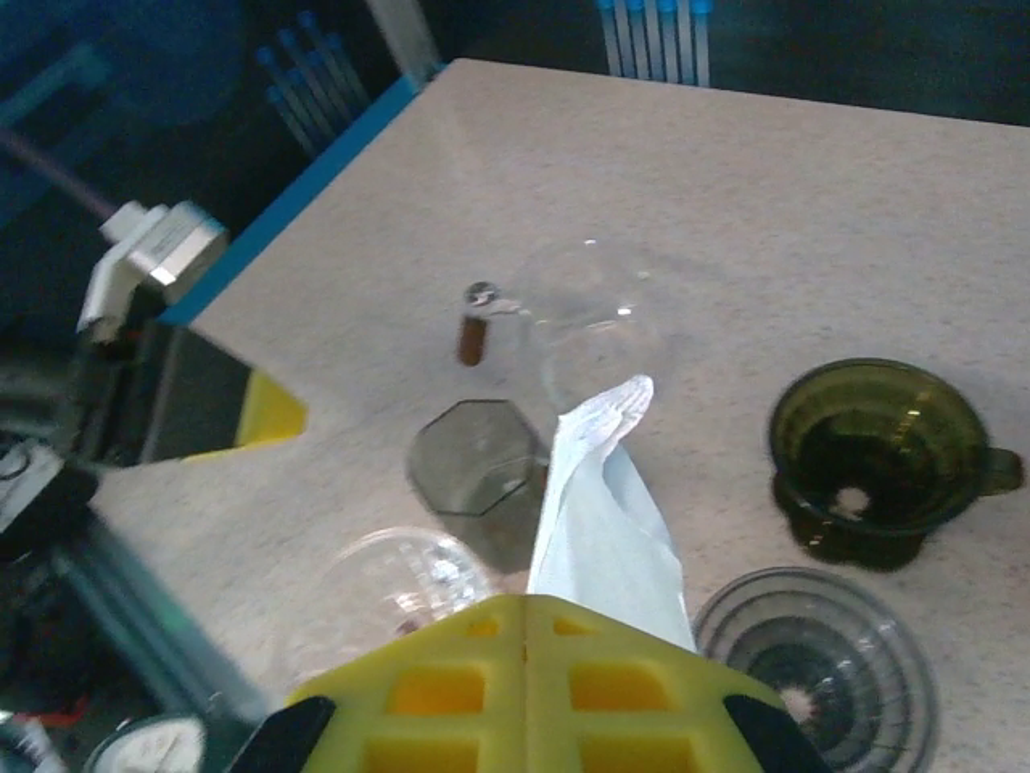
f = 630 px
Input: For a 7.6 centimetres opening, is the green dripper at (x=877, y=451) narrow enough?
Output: no
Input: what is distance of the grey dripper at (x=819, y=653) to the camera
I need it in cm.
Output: Close to 32.5 centimetres.
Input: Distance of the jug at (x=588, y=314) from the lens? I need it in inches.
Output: Close to 21.5 inches.
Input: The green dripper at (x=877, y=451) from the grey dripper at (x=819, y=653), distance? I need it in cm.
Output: 12.9 centimetres
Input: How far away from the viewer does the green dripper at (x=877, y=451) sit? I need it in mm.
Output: About 379 millimetres from the camera.
